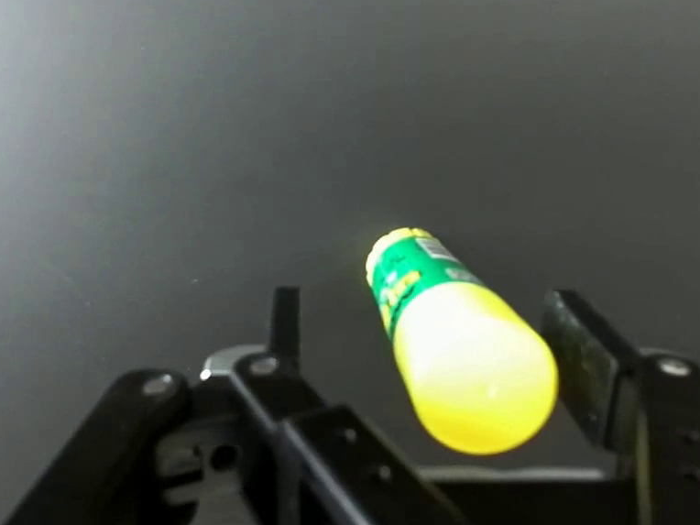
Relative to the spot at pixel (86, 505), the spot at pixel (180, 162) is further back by 152 millimeters.
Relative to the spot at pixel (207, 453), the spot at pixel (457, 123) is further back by 127 millimeters.
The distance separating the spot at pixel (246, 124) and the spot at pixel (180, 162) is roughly 27 millimeters.
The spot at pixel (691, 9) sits 237 millimeters from the camera.
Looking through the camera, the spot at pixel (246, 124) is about 236 millimeters away.
